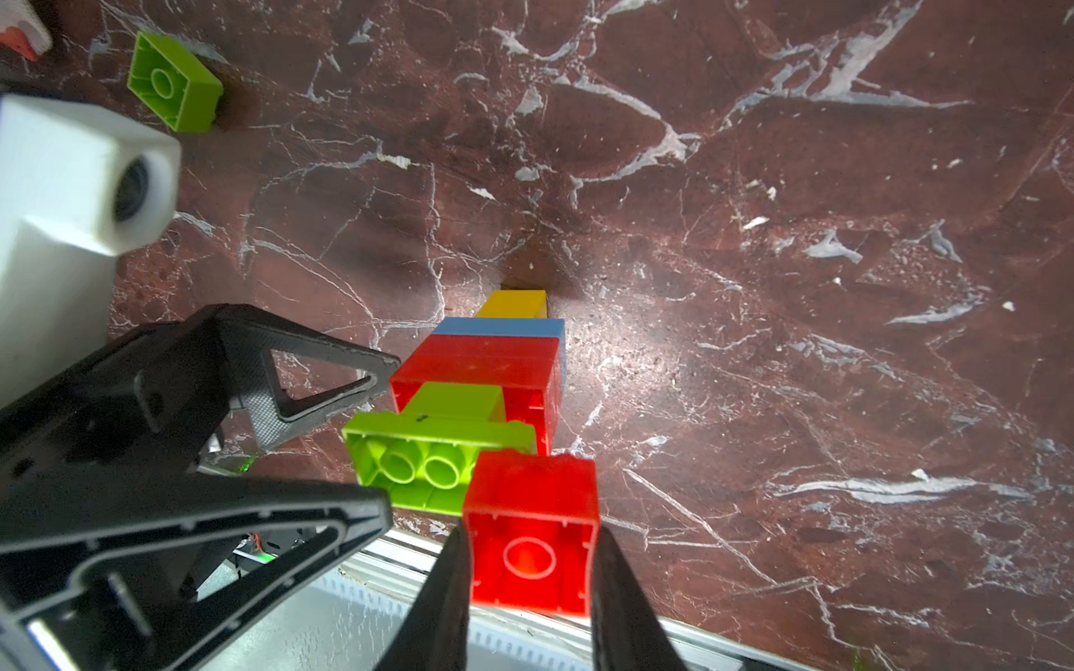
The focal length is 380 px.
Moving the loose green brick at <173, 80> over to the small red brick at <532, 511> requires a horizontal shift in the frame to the right.
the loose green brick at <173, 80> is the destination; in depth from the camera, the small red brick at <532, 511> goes farther
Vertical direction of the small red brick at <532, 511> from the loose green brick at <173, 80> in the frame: down
